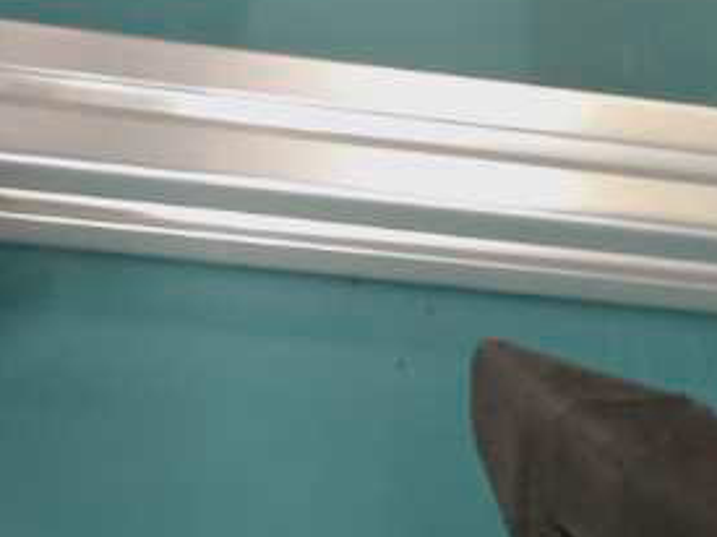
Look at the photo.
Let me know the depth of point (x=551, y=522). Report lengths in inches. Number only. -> 5.3
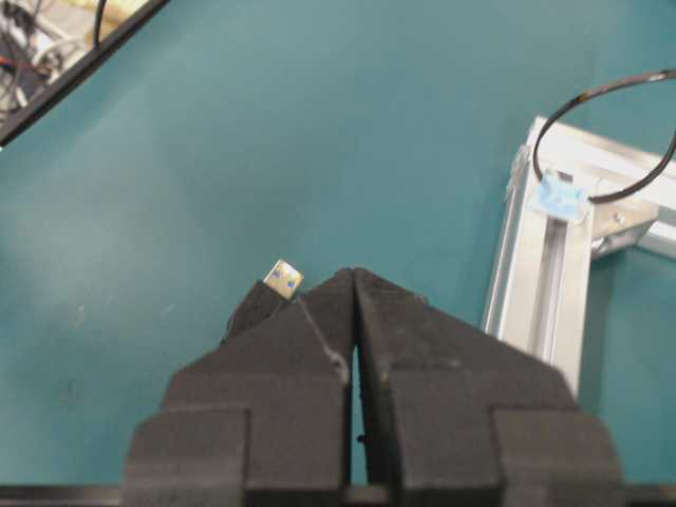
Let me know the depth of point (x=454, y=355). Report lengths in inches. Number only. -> 3.4
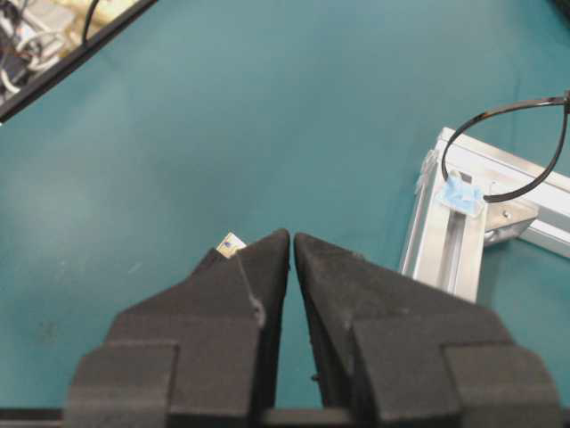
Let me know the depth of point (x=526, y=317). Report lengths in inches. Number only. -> 11.0
